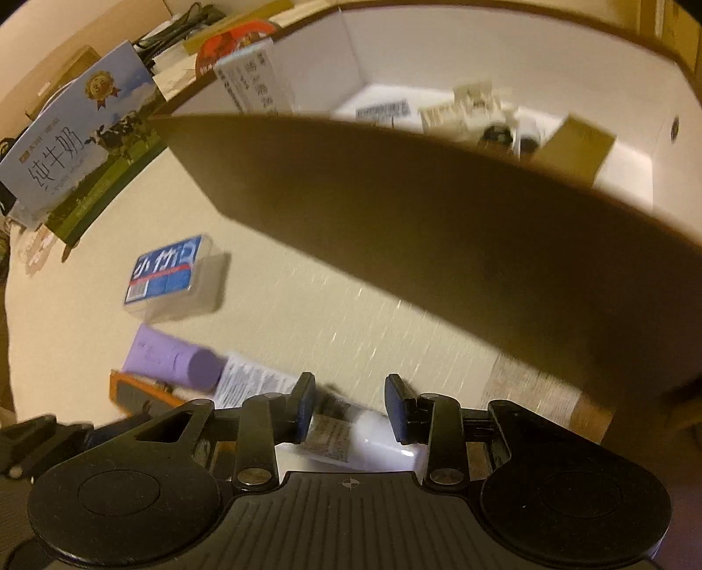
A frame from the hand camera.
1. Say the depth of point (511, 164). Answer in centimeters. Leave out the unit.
6.7
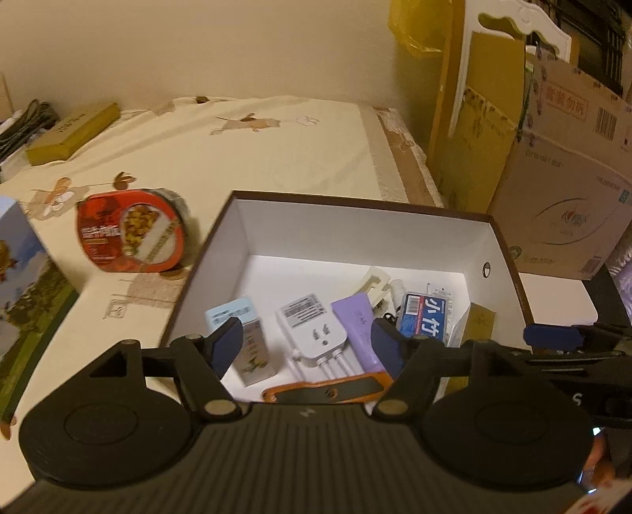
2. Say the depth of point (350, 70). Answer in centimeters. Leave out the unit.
82.4
